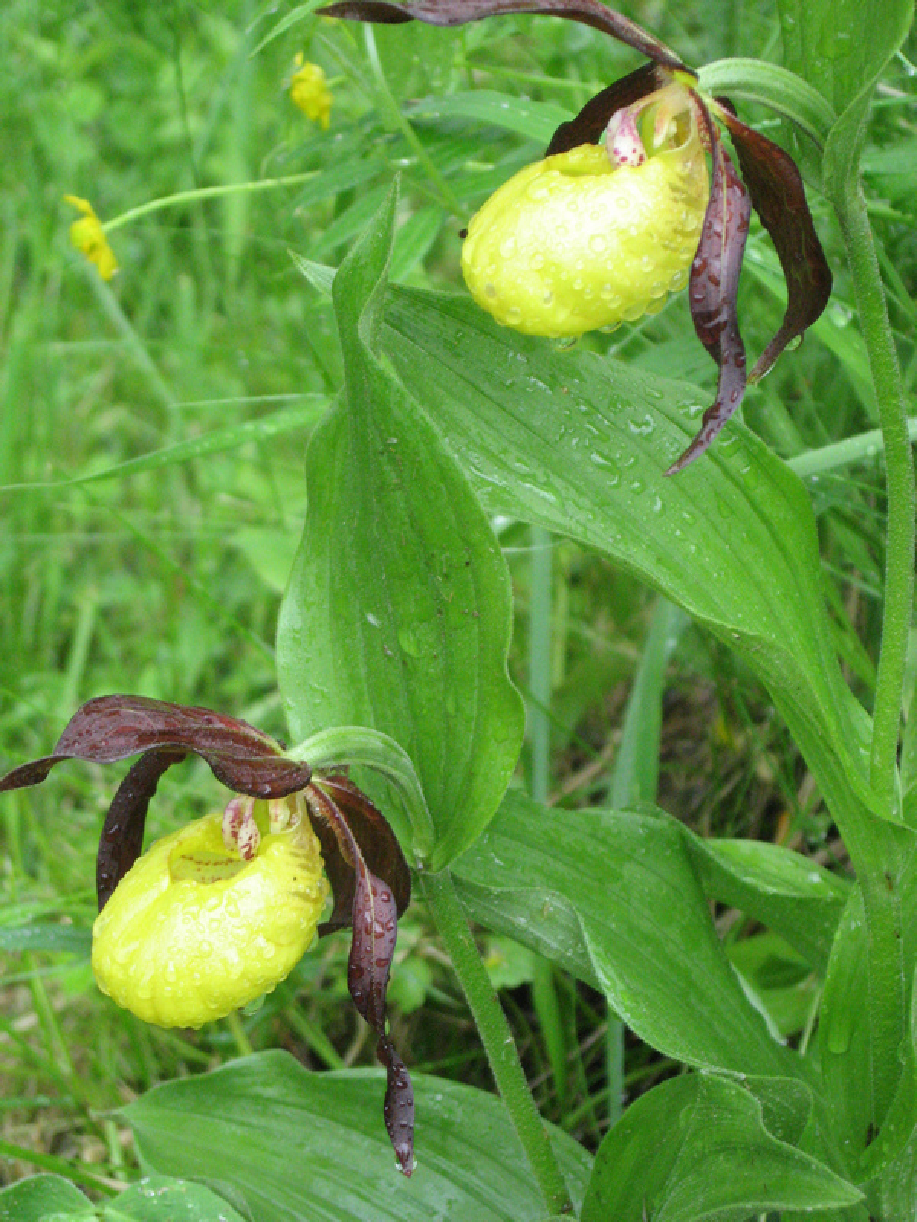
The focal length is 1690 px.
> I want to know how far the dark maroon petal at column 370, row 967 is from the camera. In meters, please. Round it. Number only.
0.22
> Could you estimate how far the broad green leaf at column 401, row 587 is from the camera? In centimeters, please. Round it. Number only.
23
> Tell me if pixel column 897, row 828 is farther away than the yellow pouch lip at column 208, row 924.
Yes.
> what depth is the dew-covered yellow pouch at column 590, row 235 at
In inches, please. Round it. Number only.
8
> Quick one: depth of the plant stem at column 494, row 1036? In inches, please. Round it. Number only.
9
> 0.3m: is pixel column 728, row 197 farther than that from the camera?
No.
